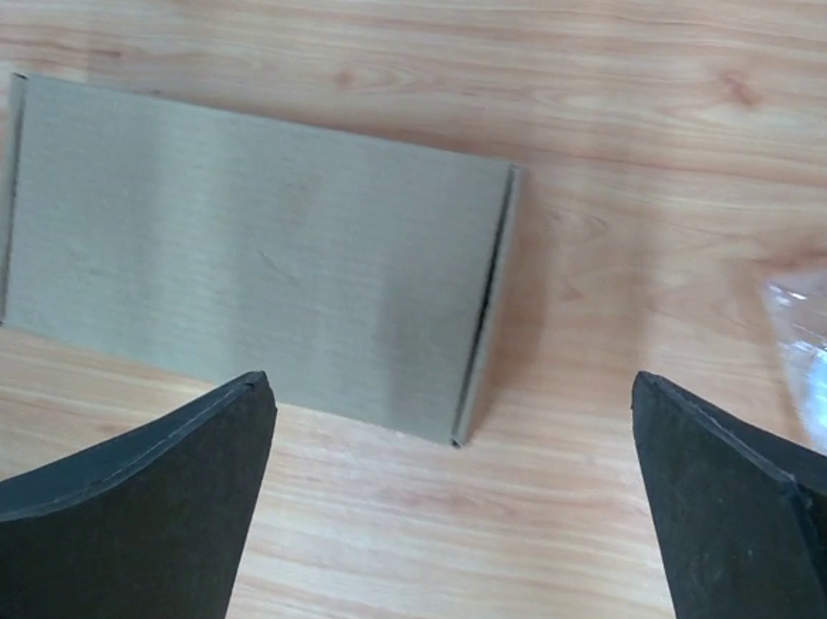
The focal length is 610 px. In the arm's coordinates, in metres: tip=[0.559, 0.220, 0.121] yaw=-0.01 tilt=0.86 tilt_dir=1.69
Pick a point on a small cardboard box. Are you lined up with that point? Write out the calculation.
Small cardboard box: pixel (225, 243)
Where the gripper would land, going straight down: (454, 370)
Gap right in the image ≈ -0.075 m
Gap up in the image ≈ 0.041 m
Image right, in the arm's axes = (cos(yaw), sin(yaw)) = (cos(-0.01), sin(-0.01)) = (1.000, -0.010)
Image up, in the arm's axes = (-sin(yaw), cos(yaw)) = (0.010, 1.000)
Move = gap right × image right + gap up × image up = -0.075 × (1.000, -0.010) + 0.041 × (0.010, 1.000) = (-0.075, 0.042) m
New position = tip + move = (0.559, 0.220) + (-0.075, 0.042) = (0.484, 0.262) m
Distance to move = √((-0.075)² + 0.042²) = 0.086 m
Lined up (within 0.02 m)? 0.086 ≥ 0.02, so no
